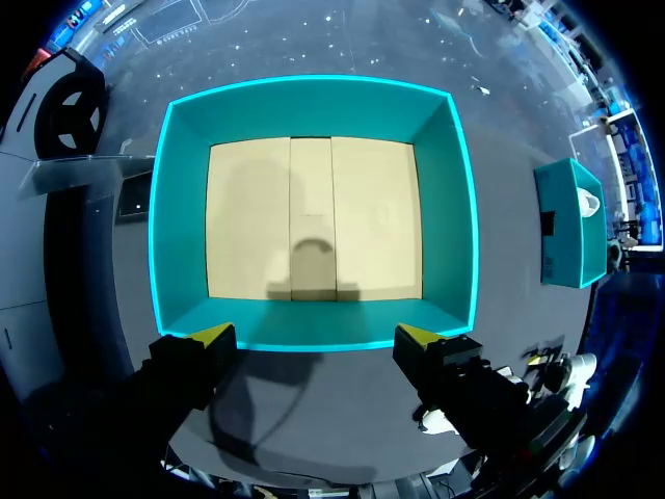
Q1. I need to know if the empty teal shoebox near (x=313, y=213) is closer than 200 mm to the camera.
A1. No.

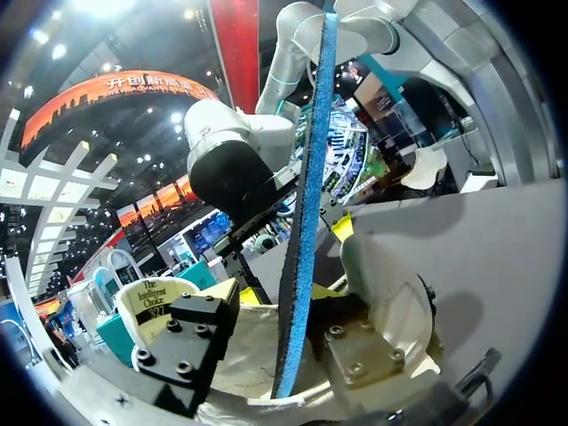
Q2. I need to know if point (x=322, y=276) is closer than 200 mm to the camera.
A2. No.

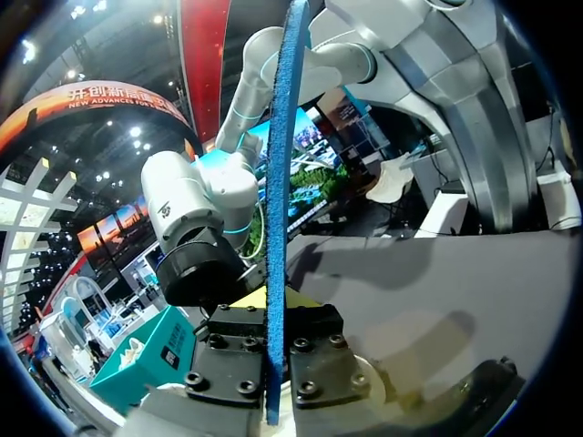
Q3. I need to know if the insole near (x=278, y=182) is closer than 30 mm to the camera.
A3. No.

